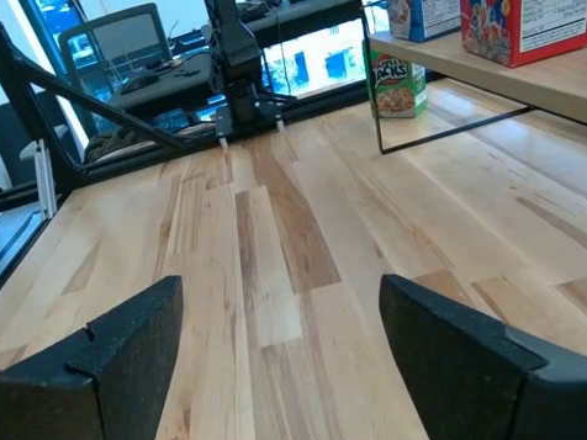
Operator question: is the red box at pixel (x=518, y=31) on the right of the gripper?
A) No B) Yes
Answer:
B
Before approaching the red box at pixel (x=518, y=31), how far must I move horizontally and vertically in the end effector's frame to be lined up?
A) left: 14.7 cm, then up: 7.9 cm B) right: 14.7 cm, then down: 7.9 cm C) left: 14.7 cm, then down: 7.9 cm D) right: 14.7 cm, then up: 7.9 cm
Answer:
D
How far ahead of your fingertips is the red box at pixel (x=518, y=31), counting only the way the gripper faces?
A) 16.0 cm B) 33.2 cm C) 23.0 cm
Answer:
A
